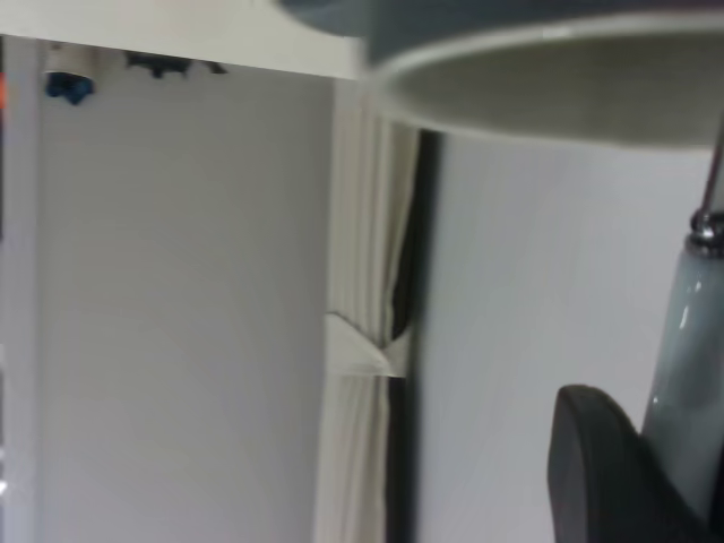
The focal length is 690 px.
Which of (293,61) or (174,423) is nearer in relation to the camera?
(293,61)

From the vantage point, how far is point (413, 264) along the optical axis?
3.918 ft

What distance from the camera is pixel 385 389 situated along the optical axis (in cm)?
125.6

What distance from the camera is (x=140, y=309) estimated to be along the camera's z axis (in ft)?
4.76

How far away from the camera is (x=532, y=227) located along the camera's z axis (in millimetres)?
763

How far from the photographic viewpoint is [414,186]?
3.807 feet

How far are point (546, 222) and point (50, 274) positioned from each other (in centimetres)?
108.6

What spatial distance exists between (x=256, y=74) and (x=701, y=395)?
1406mm

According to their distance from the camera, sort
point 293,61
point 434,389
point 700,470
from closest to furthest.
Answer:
point 700,470 → point 293,61 → point 434,389

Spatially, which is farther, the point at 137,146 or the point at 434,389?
the point at 137,146

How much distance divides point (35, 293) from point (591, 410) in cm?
149.3

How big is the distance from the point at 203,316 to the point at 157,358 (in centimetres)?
12.9

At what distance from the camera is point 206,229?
1.44 metres

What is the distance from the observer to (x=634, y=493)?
90 millimetres

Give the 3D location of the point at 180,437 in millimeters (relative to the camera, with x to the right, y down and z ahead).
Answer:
(-405, 338, 1494)

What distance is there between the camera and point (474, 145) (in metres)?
0.94

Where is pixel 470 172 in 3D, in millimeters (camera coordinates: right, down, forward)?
(139, -149, 961)

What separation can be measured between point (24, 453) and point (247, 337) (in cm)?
51.6

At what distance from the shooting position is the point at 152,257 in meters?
1.44

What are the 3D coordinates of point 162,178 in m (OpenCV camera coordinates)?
(-0.423, -0.208, 1.420)

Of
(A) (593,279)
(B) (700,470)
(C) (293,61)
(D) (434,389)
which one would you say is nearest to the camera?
(B) (700,470)

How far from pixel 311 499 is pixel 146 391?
43.3 cm
